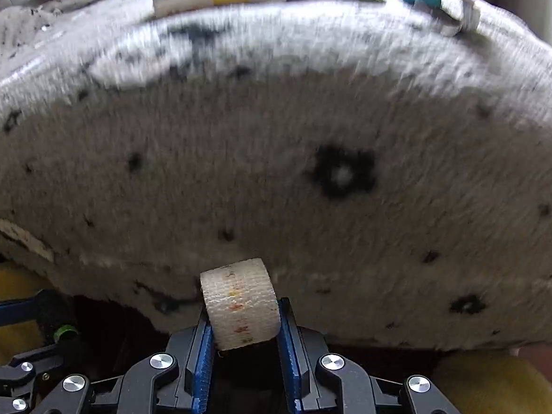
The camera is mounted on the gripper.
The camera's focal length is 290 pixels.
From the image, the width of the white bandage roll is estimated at 1.0 inches.
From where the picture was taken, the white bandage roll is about 3.9 inches away.
